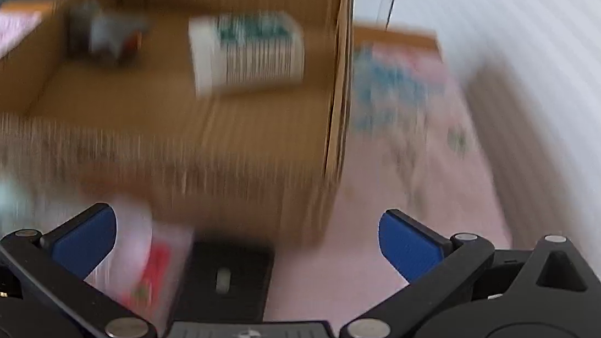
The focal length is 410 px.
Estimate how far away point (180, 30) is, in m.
0.399
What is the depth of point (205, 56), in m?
0.296
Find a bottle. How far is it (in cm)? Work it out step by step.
Pixel: (247, 52)
Edges: (191, 59), (304, 43)
Size in the image = √((304 - 191)² + (59 - 43)²) = 114 px
Physical size ≈ 8.4 cm
Distance = focal length × physical size / size in the image = 410 × 8.4 / 114 = 30.2 cm
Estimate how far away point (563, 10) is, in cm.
31.3
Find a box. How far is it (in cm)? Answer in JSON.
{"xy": [164, 156], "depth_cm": 20.1}
